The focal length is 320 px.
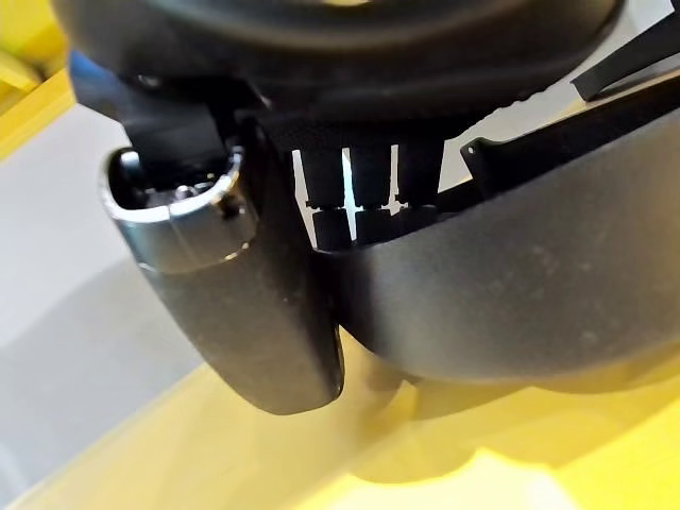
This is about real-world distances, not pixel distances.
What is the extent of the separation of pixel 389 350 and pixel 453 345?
0.67 inches

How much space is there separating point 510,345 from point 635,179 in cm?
3.5

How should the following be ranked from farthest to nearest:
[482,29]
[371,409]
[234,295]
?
[371,409]
[234,295]
[482,29]

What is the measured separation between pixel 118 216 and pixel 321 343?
0.178ft

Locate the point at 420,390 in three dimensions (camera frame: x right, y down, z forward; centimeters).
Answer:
(2.4, 3.7, 9.6)

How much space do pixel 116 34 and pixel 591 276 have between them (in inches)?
3.26

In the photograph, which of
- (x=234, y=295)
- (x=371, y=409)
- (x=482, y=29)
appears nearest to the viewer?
(x=482, y=29)

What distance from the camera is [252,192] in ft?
0.192

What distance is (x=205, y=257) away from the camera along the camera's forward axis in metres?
0.061

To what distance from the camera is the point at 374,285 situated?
0.074 metres

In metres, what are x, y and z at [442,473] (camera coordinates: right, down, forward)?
(0.025, 0.050, 0.077)

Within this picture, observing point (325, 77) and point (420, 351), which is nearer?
point (325, 77)

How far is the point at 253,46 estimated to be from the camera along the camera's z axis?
0.045 meters

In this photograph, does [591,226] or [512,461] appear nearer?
[591,226]

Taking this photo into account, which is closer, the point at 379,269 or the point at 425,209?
the point at 379,269

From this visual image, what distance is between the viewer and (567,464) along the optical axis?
0.225ft

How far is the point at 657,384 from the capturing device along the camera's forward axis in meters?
0.070

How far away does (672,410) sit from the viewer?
0.210 feet

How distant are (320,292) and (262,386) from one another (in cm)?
3.2

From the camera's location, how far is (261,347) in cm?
8.0

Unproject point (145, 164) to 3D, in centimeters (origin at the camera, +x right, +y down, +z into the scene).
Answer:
(-3.4, -1.8, 5.7)

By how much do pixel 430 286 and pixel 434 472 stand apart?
48 mm

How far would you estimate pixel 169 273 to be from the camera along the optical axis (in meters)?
0.064
